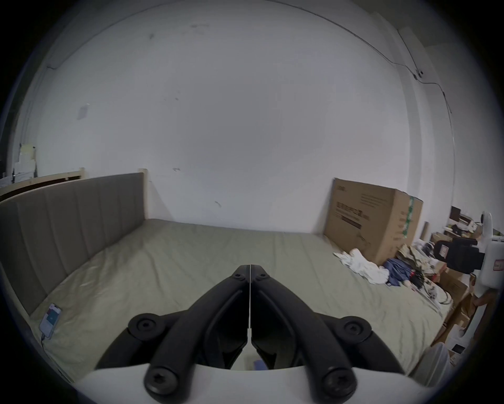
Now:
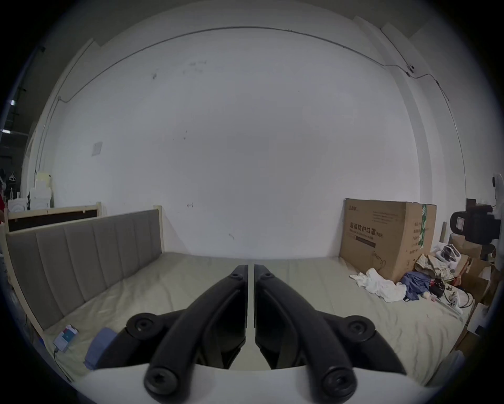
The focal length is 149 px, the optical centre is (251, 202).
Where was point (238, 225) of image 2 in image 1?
[225, 192]
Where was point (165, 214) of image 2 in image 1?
[150, 178]
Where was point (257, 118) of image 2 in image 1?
[256, 86]
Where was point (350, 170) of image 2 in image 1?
[343, 151]
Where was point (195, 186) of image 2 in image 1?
[184, 149]
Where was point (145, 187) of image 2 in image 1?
[131, 150]
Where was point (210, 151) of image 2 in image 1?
[203, 115]
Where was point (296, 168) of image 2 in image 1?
[290, 141]
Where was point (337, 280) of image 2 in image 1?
[322, 256]
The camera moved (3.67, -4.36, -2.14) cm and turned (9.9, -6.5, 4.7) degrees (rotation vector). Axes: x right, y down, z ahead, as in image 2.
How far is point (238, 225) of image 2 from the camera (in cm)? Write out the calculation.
Match in image 1: (225, 192)
Lens distortion: small
Without the rotation = (225, 192) rotated by (-9.9, 6.5, -4.7) degrees = (242, 219)
Parallax in y = 219 - 225 = -6 px, too small to triangulate
Depth by eye: about 110.8 cm
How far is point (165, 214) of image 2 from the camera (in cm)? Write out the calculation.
Match in image 1: (150, 178)
Lens distortion: too large to triangulate
Depth by eye: about 109.6 cm
